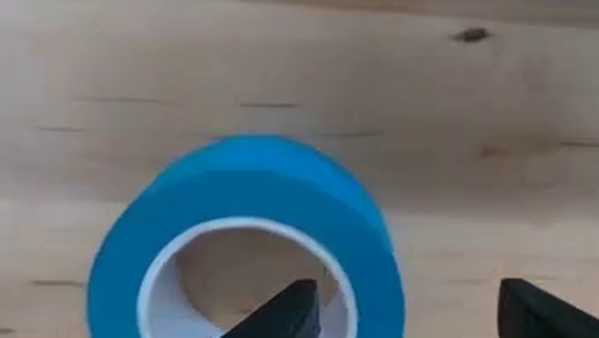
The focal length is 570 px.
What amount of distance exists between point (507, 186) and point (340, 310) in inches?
1.91

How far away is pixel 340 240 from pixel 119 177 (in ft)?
0.174

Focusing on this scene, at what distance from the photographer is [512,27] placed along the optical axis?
118 mm

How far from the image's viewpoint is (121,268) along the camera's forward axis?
4.27 inches

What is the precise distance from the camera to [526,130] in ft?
0.408

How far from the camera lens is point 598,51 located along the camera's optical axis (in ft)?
0.391

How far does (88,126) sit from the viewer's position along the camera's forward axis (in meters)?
0.126

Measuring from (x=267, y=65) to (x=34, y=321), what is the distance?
0.082 m

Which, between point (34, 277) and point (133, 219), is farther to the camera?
point (34, 277)

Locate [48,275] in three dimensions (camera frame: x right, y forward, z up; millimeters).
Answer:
(-57, 135, -25)

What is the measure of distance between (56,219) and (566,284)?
0.122m

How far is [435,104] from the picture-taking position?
0.123 m

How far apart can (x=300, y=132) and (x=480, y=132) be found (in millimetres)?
40

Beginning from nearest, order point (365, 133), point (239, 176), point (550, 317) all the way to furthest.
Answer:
1. point (550, 317)
2. point (239, 176)
3. point (365, 133)

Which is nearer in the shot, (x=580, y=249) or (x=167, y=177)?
(x=167, y=177)

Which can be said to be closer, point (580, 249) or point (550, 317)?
point (550, 317)

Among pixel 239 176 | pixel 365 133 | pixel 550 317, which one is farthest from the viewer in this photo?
pixel 365 133

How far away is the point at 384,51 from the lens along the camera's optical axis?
0.394ft

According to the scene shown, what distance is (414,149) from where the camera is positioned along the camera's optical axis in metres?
0.126

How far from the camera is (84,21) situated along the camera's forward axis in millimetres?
120

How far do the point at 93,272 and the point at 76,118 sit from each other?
35mm

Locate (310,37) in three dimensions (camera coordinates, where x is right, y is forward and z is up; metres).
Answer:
(0.003, 0.120, 0.027)

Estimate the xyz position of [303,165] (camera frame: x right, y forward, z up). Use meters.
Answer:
(0.001, 0.112, 0.001)
